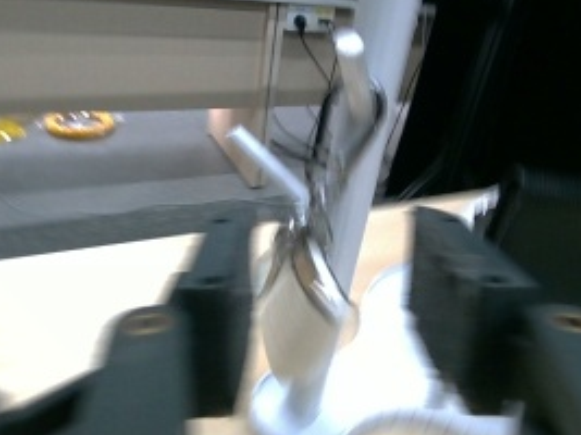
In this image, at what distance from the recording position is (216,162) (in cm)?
238.1

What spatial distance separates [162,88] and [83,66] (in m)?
0.284

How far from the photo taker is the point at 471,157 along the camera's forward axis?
189.2 centimetres

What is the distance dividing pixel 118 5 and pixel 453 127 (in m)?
1.323

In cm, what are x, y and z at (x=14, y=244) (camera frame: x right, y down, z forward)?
(-94.2, 9.3, 161.5)

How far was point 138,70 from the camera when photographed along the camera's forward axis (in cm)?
167.8

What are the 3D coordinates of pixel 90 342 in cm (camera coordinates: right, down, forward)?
(-12.6, 7.9, 30.0)

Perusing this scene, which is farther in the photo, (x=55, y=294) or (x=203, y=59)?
(x=203, y=59)

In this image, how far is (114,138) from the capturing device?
8.062 feet

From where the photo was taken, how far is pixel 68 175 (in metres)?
2.069

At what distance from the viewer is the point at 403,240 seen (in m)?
0.462

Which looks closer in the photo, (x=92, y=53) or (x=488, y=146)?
(x=92, y=53)

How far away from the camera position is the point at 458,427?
0.282 metres

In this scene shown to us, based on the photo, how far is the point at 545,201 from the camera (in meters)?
0.264

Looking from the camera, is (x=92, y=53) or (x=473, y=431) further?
(x=92, y=53)

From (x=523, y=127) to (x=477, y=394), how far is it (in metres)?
1.838

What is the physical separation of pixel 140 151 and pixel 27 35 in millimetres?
956

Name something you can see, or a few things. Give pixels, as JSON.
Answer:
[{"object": "padlock", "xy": [303, 296]}]
